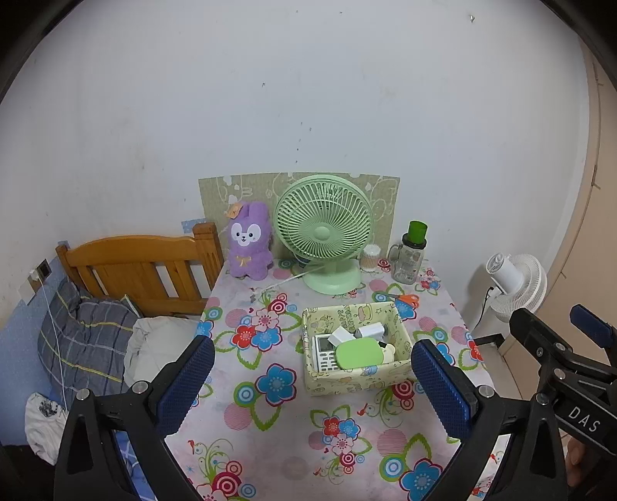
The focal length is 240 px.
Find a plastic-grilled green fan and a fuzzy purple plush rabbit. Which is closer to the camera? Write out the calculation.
Plastic-grilled green fan: at (322, 216), depth ≈ 46.7 cm
Fuzzy purple plush rabbit: at (249, 230), depth ≈ 64.2 cm
Compare the depths: 46.7 < 64.2
Closer: plastic-grilled green fan
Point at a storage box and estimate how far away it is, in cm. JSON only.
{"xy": [318, 320], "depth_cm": 48.9}
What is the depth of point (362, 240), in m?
0.515
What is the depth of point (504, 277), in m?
0.644
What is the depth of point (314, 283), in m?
0.670
